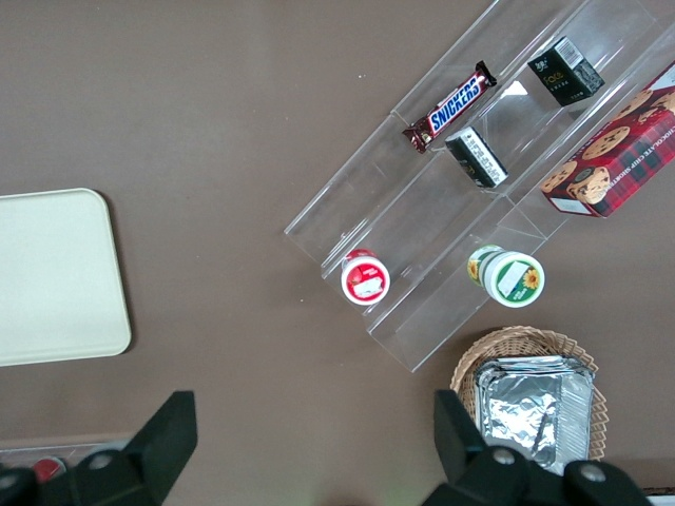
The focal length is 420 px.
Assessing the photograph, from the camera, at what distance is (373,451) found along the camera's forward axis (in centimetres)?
68.4

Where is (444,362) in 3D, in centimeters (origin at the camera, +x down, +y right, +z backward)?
(18.0, 16.1, -67.0)

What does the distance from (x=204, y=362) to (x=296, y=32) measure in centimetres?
50.7

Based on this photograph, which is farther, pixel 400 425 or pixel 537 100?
pixel 400 425

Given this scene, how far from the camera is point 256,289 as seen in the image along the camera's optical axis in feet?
2.09

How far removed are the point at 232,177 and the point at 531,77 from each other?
438 millimetres

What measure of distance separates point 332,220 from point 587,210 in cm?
33.2

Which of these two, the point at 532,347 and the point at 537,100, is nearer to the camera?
the point at 537,100

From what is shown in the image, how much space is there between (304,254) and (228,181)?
0.15m

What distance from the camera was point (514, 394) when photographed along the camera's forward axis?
2.004 feet

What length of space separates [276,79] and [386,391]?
49.9 cm

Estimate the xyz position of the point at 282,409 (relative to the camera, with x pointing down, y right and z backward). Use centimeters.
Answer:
(25.6, -9.9, -67.2)

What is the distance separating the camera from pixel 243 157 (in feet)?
1.98

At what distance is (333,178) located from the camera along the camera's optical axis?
60.6cm

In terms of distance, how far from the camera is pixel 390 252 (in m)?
0.63

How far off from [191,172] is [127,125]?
10.8 cm

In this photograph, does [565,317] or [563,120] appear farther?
[565,317]

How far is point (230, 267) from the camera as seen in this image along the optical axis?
0.63 metres

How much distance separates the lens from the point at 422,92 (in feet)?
1.92

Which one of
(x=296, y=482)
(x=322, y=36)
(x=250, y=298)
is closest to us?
(x=322, y=36)

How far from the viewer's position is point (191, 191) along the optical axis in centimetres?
61.2

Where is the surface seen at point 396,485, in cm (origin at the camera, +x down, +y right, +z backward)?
(39.0, 8.6, -69.5)

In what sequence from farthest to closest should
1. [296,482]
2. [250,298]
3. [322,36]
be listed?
[296,482]
[250,298]
[322,36]
